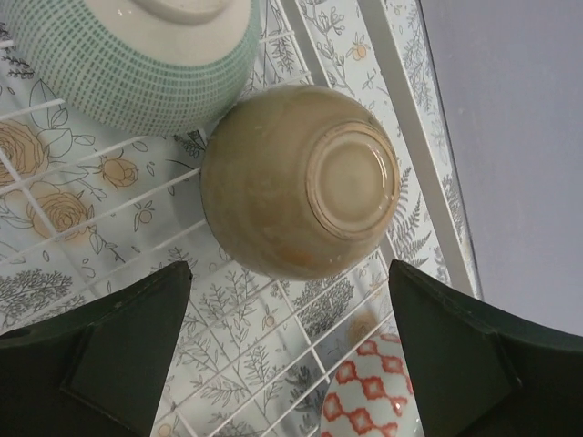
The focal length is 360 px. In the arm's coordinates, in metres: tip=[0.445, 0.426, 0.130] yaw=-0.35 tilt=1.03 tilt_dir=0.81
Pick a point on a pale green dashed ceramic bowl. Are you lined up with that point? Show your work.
Pale green dashed ceramic bowl: at (150, 67)
Going straight down, the gripper lands at: (246, 262)
Error right in the picture ≈ -0.052 m
Error up in the picture ≈ 0.079 m
Picture right, in the arm's axes = (cos(yaw), sin(yaw)) = (cos(-0.35), sin(-0.35)) = (0.939, -0.343)
Picture up, in the arm's axes = (-sin(yaw), cos(yaw)) = (0.343, 0.939)
Move = error right * picture right + error up * picture up = -0.052 * (0.939, -0.343) + 0.079 * (0.343, 0.939) = (-0.022, 0.092) m
Goal = tip + move = (0.445, 0.426) + (-0.022, 0.092) = (0.423, 0.518) m
Distance to move = sqrt((-0.022)^2 + 0.092^2) = 0.095 m
Lined up (within 0.02 m)? 0.095 >= 0.02, so no
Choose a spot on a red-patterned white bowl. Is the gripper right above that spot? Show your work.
Red-patterned white bowl: at (369, 402)
Going straight down, the gripper lands at: (246, 262)
Error right in the picture ≈ 0.083 m
Error up in the picture ≈ -0.090 m
Picture right, in the arm's axes = (cos(yaw), sin(yaw)) = (cos(-0.35), sin(-0.35)) = (0.939, -0.343)
Picture up, in the arm's axes = (-sin(yaw), cos(yaw)) = (0.343, 0.939)
Move = error right * picture right + error up * picture up = 0.083 * (0.939, -0.343) + (-0.090) * (0.343, 0.939) = (0.047, -0.113) m
Goal = tip + move = (0.445, 0.426) + (0.047, -0.113) = (0.492, 0.313) m
Distance to move = sqrt(0.047^2 + (-0.113)^2) = 0.122 m
Lined up (within 0.02 m)? 0.122 >= 0.02, so no
